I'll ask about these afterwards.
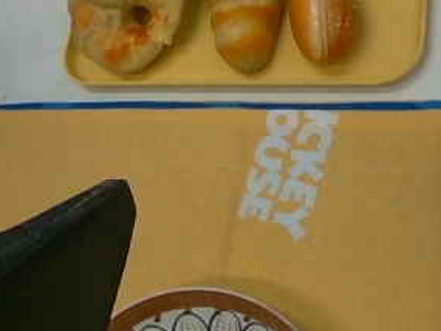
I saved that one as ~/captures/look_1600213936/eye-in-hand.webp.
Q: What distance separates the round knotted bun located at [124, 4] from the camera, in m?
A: 0.500 meters.
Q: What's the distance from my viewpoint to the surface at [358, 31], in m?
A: 0.445 meters.
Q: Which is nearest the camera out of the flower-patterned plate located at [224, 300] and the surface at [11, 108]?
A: The flower-patterned plate located at [224, 300].
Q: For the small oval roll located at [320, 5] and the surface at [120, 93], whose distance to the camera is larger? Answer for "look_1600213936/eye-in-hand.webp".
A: The surface at [120, 93].
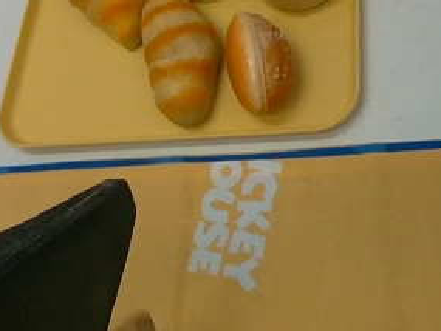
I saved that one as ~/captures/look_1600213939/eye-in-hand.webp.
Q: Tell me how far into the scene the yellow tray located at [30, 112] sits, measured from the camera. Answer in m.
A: 0.547 meters.
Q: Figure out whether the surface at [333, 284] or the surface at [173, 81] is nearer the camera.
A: The surface at [333, 284].
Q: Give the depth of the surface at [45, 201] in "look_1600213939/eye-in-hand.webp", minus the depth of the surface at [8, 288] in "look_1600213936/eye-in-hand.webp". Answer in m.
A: 0.410 meters.
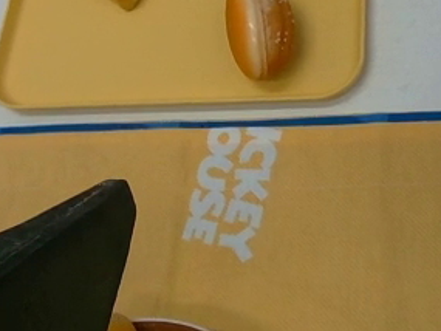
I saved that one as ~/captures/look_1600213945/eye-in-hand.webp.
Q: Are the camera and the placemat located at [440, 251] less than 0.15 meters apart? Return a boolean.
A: False
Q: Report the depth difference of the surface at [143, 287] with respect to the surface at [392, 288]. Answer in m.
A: 0.057 meters.
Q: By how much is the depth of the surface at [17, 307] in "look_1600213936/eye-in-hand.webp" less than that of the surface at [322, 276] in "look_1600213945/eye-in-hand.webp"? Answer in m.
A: 0.293 meters.
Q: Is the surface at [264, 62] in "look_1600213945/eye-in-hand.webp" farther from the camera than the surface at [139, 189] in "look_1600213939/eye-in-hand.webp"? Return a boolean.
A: False
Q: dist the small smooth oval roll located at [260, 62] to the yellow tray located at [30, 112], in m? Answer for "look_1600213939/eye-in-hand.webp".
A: 0.223 meters.
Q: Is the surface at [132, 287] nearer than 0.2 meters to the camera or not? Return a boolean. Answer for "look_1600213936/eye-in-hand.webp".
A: False
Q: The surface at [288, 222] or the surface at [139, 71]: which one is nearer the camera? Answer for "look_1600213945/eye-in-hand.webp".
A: The surface at [288, 222].
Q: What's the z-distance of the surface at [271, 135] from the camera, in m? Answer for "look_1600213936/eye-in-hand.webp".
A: 0.448 meters.
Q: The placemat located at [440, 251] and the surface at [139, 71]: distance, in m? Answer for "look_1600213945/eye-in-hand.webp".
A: 0.263 meters.
